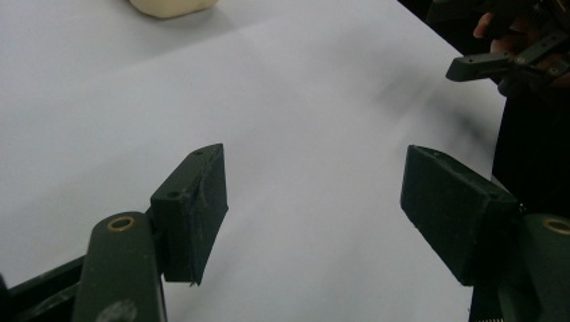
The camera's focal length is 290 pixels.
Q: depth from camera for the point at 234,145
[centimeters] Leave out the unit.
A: 19.8
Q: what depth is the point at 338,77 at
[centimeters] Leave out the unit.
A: 29.1
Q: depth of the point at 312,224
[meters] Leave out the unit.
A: 0.192
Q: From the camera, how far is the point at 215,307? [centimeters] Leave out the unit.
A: 14.5
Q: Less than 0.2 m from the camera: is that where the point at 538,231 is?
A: yes
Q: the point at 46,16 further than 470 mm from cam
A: no
